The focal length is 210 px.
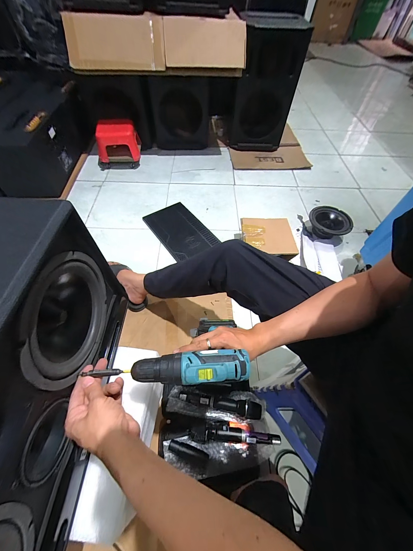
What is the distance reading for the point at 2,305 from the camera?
214 mm

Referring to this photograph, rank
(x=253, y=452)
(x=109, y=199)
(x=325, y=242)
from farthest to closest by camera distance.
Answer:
1. (x=109, y=199)
2. (x=325, y=242)
3. (x=253, y=452)

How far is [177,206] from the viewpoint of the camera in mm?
1232

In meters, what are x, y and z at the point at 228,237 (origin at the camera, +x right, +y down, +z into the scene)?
(0.120, -0.208, 1.165)

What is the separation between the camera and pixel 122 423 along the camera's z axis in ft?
0.959

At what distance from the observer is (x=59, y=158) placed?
1253mm

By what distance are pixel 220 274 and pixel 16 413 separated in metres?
0.411

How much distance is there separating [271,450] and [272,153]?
1.800 meters

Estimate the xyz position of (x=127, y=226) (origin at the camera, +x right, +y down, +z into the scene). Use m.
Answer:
(-0.421, -0.264, 1.146)

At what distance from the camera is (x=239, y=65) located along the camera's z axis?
1190 millimetres

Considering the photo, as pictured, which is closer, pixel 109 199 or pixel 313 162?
pixel 109 199

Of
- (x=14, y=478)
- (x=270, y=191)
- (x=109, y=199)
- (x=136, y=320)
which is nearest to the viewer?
(x=14, y=478)

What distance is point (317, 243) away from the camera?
111.1cm

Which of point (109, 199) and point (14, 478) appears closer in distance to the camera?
point (14, 478)

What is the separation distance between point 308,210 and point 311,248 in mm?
297

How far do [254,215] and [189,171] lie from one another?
0.572 meters

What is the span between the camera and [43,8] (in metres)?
1.294

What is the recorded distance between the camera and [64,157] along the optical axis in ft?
4.209

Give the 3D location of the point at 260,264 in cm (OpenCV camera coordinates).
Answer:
(12.5, -2.7, 49.1)

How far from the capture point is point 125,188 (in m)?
1.320

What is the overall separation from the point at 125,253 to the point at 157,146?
0.950m

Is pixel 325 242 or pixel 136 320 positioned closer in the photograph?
pixel 136 320

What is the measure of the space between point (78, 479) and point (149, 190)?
131.3 cm
